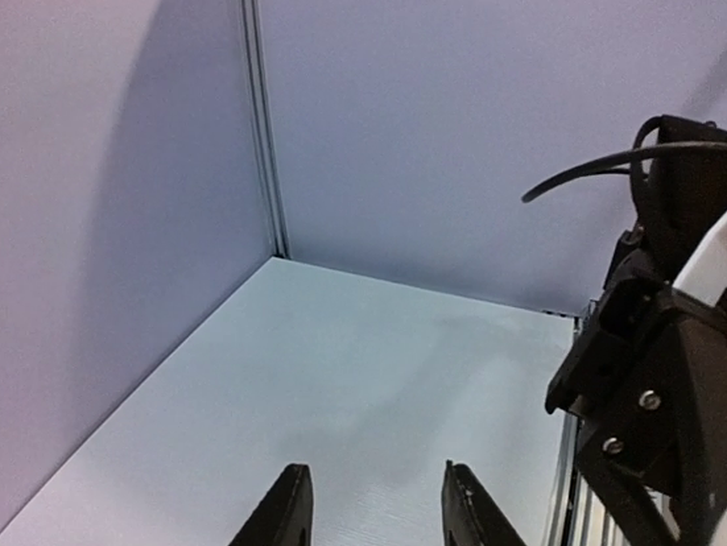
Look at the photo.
### I want to know how far the spot at (x=348, y=426) is from the camera. (Unit: cm)
66.0 centimeters

### Looking at this photo, would you say the spot at (x=331, y=263) is nearer to the camera than the spot at (x=40, y=212)?
No

### For the spot at (x=224, y=38) and the spot at (x=120, y=25), how much farther from the camera is the first, in cm?
22.3 centimeters

### Estimate how far from the lens the spot at (x=374, y=4) is. (Unit: cm)
70.9 centimeters

### Tell me the distance between the spot at (x=348, y=426) and the spot at (x=40, y=212). (Unit: cm)
54.9 centimeters

### How far does the spot at (x=623, y=115) lie from the point of view of this shot, in cm?
63.8 centimeters

